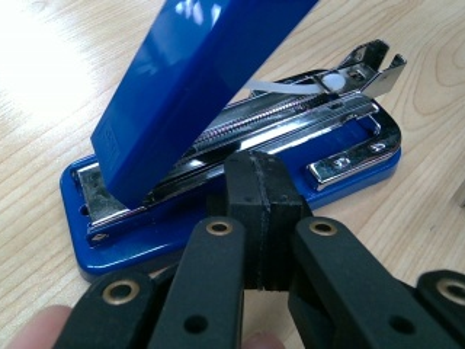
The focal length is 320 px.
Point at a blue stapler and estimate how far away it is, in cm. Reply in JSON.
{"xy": [137, 189], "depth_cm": 9.2}
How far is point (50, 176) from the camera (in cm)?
12.8
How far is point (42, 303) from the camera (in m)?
0.10
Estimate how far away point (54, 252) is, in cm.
11.0
